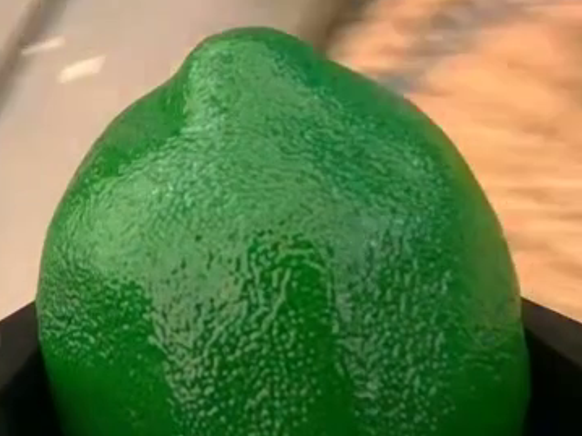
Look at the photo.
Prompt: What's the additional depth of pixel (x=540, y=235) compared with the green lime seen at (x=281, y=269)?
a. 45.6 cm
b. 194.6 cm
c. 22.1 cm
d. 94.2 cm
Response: c.

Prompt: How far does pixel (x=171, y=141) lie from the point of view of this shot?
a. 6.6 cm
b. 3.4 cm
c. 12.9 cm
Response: a.

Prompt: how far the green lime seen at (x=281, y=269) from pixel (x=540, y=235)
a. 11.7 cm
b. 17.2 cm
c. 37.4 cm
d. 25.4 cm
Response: d.

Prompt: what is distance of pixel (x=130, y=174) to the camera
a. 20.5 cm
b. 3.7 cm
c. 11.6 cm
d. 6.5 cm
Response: d.

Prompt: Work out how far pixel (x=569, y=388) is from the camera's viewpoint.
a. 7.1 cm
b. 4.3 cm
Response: a.

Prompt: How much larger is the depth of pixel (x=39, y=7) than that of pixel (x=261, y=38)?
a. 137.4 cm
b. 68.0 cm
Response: a.

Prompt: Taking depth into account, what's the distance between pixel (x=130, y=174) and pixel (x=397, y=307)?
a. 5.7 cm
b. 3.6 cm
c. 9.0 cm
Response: b.

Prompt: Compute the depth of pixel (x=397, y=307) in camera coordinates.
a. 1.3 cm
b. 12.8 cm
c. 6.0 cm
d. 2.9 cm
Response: c.

